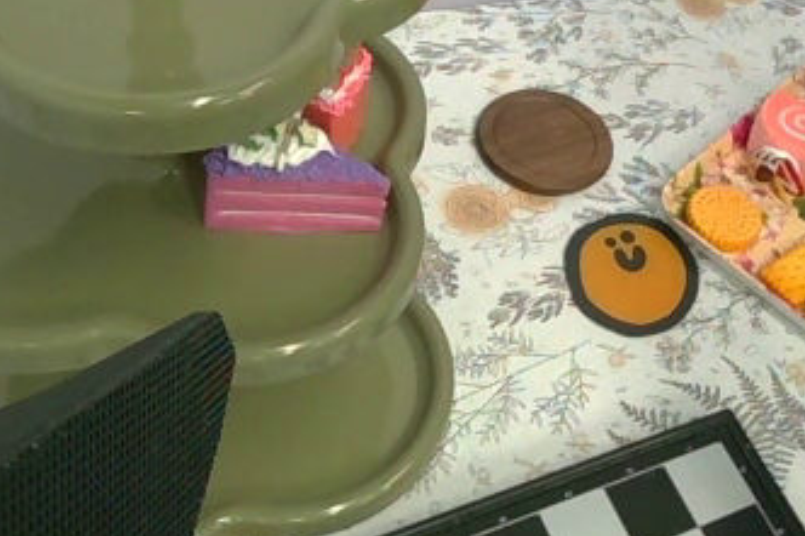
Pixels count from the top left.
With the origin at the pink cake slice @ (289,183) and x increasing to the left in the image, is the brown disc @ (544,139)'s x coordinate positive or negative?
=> negative
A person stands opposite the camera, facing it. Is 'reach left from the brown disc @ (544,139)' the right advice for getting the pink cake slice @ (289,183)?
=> no
